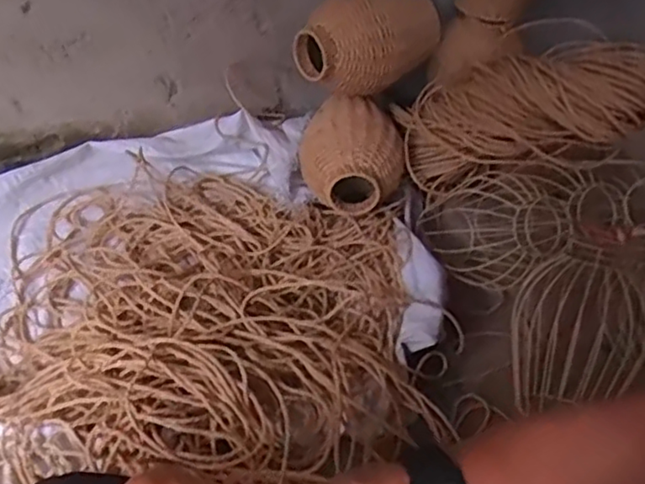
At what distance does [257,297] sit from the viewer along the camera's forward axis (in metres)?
0.951

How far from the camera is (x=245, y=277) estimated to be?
1.017m

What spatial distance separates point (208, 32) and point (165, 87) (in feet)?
0.447

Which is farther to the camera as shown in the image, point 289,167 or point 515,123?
point 289,167

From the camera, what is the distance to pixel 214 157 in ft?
4.116

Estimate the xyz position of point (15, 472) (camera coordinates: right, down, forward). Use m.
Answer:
(-0.380, 0.285, 0.786)

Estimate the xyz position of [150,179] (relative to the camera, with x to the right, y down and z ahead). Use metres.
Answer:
(-0.301, -0.109, 1.103)

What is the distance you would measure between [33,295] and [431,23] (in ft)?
2.841

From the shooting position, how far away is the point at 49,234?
3.571 feet

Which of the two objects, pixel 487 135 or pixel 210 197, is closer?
pixel 487 135

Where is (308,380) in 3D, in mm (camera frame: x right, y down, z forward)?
(-20, 192, 877)

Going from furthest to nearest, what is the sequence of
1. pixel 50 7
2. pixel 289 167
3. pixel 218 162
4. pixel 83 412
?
pixel 218 162 > pixel 289 167 > pixel 50 7 > pixel 83 412

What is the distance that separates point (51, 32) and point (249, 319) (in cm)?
56.0

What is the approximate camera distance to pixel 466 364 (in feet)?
3.402

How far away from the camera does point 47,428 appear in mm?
802

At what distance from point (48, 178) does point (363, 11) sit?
641mm

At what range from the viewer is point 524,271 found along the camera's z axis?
104.1cm

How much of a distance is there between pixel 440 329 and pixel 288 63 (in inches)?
24.40

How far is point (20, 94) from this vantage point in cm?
107.0

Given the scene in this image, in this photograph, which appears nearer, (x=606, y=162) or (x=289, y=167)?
(x=606, y=162)

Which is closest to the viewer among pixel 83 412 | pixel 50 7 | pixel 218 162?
pixel 83 412

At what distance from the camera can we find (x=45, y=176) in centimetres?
115.0

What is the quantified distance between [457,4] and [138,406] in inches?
35.72
